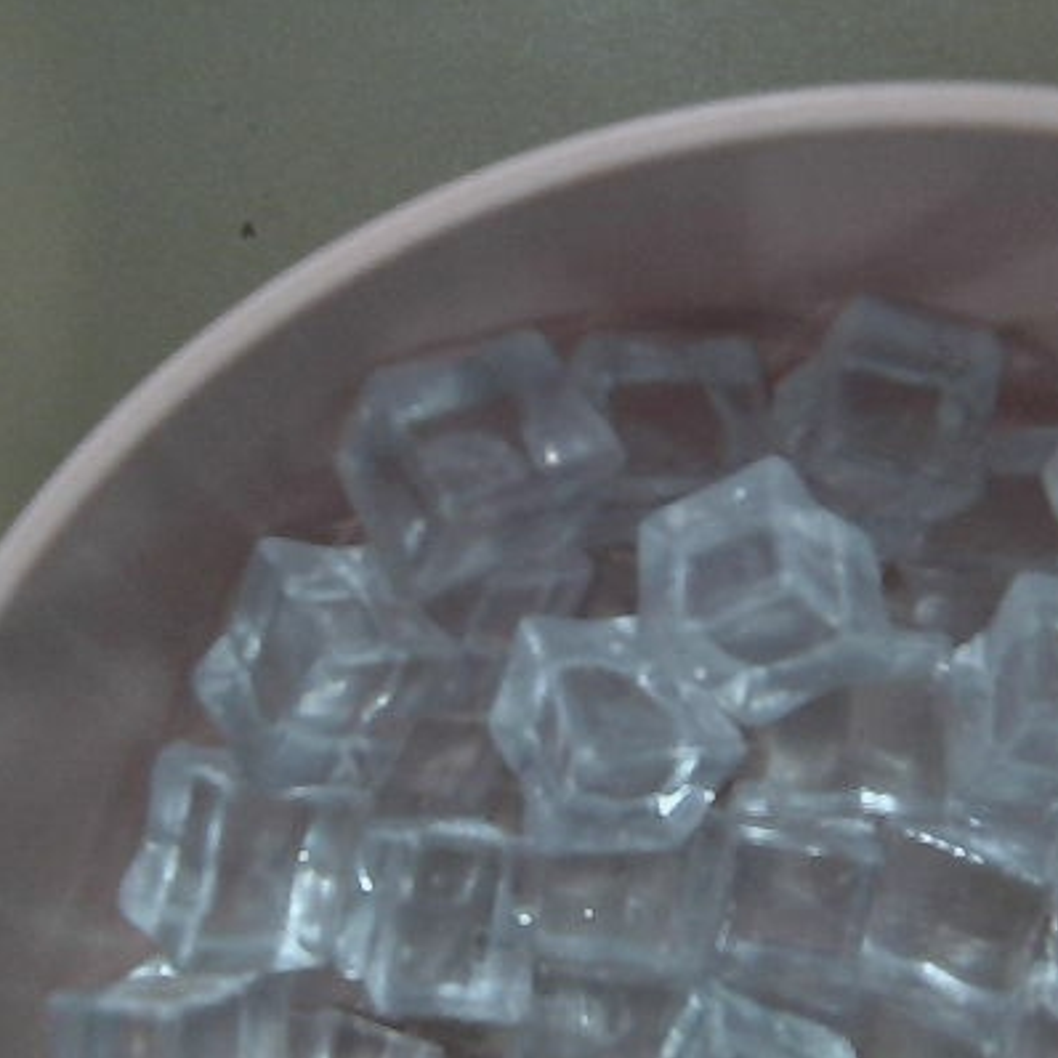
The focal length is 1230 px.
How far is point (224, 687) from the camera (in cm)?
14.6
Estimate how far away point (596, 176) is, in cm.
10.3
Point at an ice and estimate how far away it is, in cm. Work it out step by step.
Location: (618, 753)
Opposite edges: (493, 735), (737, 735)
Size in pixels = 737 - 493 = 244 px
Physical size ~ 3.0 cm
Depth = focal length * physical size / size in pixels = 1230 * 3.0 / 244 = 15.1 cm
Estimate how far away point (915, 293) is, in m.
0.13
